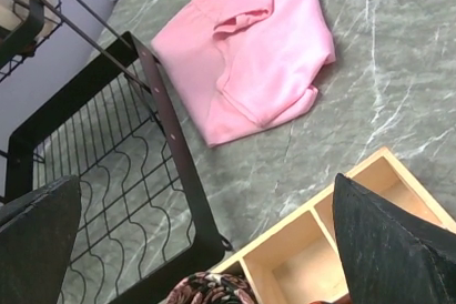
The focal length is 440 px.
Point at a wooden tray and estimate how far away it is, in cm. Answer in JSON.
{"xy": [283, 263], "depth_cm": 40.7}
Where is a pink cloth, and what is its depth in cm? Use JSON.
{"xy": [244, 52], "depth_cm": 55.8}
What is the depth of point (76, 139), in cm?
69.8
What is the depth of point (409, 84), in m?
0.429
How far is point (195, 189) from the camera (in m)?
0.452
